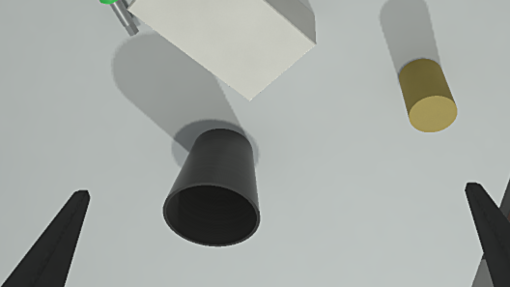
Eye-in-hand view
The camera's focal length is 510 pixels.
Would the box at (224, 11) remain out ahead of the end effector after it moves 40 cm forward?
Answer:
No.
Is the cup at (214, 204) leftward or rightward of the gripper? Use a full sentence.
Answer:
For alignment with the cup at (214, 204), the direction of travel is left.
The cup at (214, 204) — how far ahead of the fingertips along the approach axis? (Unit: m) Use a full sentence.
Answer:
The along-axis distance from the fingertips to the cup at (214, 204) works out to 0.244 m.
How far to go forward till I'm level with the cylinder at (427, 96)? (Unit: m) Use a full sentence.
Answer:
The cylinder at (427, 96) lies ahead of the gripper tips, along the gripper axis, by 0.226 m.
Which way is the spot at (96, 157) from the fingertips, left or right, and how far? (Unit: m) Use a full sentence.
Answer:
Seen from the wrist camera, the spot at (96, 157) is offset from the fingertips by 0.190 m to the left.
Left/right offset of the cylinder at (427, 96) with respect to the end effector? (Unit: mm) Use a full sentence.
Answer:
For the fingers to line up with the cylinder at (427, 96), the hand should shift 118 mm to the right.
